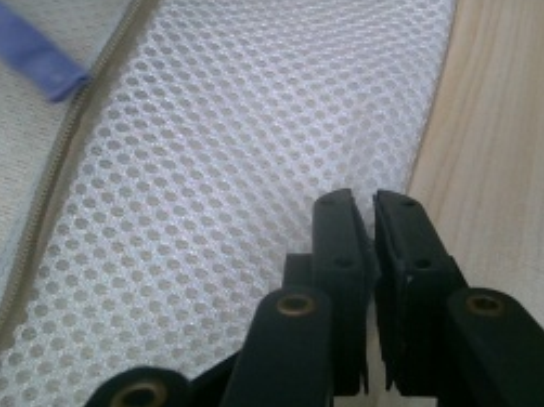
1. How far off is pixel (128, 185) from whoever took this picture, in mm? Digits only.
132
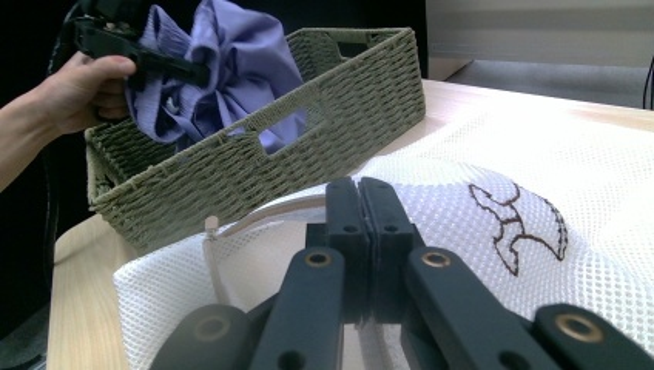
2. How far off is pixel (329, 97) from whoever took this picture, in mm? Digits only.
361
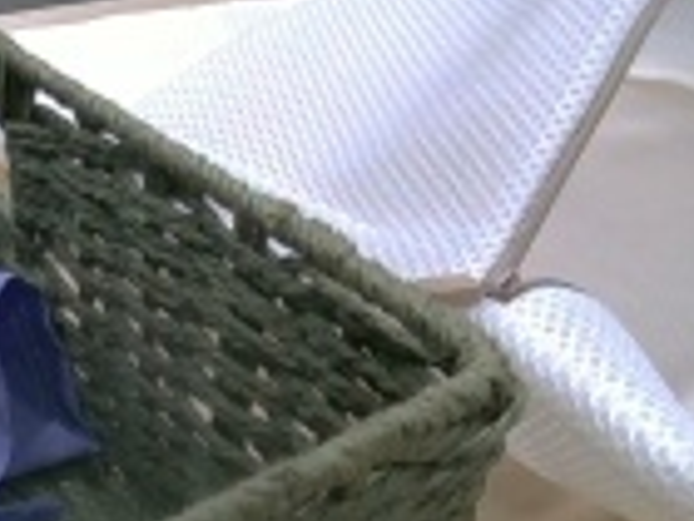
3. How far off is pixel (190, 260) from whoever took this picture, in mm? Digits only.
218
